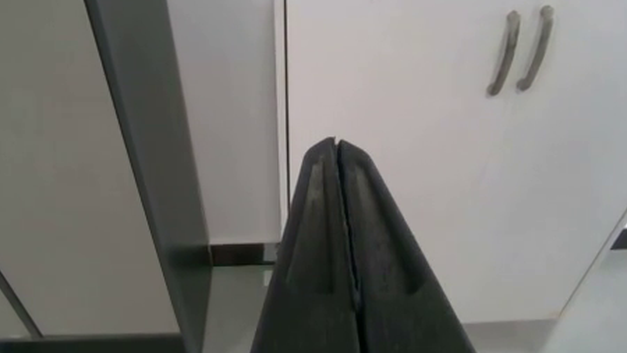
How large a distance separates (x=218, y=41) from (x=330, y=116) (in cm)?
30.9

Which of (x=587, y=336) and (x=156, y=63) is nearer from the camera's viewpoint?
(x=156, y=63)

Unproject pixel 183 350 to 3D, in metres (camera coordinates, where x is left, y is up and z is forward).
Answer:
(0.240, -0.320, 0.828)

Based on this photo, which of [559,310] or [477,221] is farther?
[559,310]

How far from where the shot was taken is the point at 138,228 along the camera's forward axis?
60.6cm

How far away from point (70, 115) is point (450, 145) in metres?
0.441

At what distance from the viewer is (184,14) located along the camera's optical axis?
0.696m

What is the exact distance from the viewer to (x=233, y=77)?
0.765 m

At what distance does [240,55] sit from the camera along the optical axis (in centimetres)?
74.3

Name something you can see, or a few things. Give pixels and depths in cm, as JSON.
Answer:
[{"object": "cabinet", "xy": [467, 127], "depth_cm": 54.6}]

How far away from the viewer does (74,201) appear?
56.7cm

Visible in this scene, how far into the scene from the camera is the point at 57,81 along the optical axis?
0.464 meters

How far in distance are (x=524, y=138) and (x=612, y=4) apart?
16.7 cm

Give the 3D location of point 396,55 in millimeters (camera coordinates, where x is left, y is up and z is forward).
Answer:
(-86, 127, 479)

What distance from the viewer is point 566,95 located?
530mm

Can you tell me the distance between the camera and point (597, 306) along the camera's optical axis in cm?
99.0

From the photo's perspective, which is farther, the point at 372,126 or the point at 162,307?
the point at 162,307

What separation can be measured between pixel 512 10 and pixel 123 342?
0.833 meters
